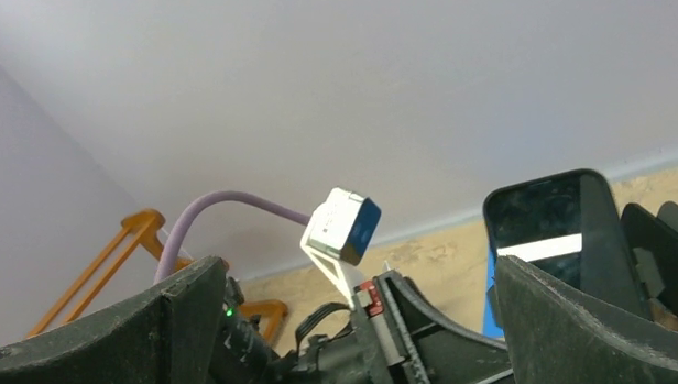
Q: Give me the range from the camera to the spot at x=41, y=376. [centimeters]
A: 6.6 cm
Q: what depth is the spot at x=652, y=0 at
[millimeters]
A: 577 mm
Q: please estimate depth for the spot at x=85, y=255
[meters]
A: 0.927 m
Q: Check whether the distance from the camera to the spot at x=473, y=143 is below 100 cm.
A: yes
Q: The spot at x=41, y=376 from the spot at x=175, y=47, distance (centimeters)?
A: 79.8 cm
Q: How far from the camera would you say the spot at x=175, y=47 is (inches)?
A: 31.1 in
